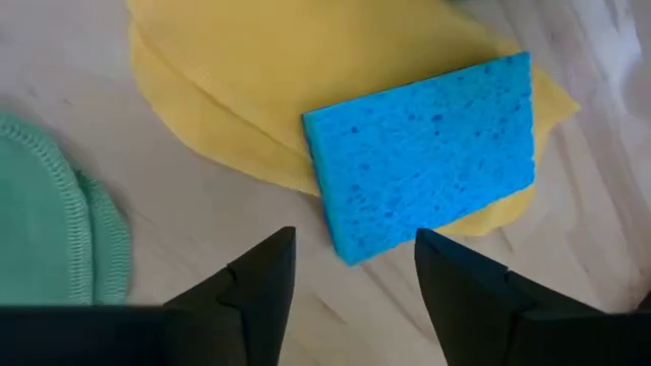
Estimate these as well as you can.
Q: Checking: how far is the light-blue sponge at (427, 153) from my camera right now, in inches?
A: about 5.4 inches
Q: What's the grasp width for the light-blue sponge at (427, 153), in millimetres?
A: about 64 millimetres
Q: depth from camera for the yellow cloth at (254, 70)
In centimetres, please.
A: about 12.0 centimetres
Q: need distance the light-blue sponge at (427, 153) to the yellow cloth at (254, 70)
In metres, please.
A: about 0.075 metres
